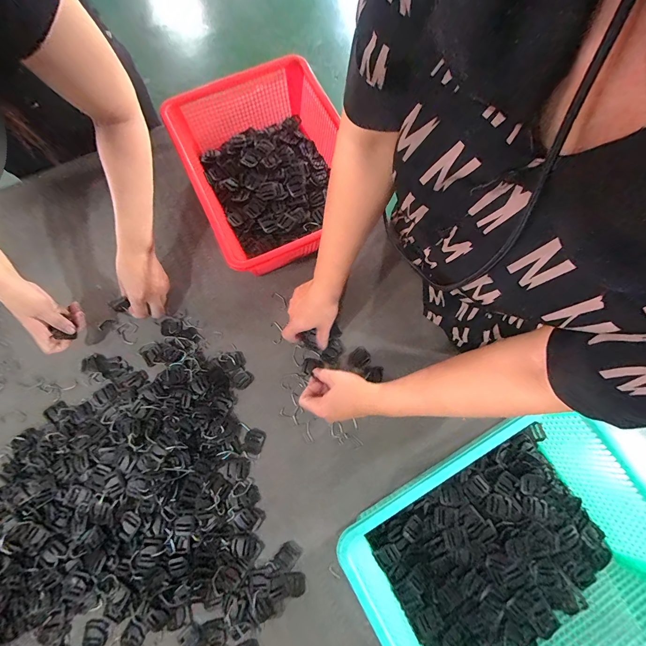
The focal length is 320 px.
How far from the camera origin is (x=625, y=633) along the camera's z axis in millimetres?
402

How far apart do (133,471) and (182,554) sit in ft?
0.46

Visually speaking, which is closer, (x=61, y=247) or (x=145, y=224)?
(x=145, y=224)

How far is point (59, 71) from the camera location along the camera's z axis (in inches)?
13.34

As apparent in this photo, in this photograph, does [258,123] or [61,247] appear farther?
[258,123]

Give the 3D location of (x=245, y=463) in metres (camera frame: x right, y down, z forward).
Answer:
(-0.125, 0.228, 0.515)

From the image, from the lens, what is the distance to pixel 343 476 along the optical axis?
1.677ft

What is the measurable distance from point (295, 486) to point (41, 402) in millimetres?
446

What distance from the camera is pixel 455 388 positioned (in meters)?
0.36

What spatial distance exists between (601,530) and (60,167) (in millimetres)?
1129

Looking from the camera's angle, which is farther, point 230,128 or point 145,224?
point 230,128

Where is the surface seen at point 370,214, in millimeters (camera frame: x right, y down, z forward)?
(57, -131, 384)

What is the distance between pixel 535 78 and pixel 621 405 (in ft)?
0.77

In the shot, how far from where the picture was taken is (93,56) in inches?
14.25

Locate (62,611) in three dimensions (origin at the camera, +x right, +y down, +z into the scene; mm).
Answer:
(-379, 420, 462)

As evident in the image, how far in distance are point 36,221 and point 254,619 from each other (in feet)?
2.51

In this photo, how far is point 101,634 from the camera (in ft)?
1.52

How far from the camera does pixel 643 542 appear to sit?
1.429 ft

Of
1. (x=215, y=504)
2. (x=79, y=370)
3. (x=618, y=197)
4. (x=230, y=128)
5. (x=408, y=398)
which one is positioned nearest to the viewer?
(x=618, y=197)

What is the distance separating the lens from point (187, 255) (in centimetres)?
60.1

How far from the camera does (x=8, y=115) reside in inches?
19.18

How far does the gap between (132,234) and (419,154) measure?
17.26 inches

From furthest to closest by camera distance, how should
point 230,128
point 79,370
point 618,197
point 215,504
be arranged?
1. point 230,128
2. point 79,370
3. point 215,504
4. point 618,197
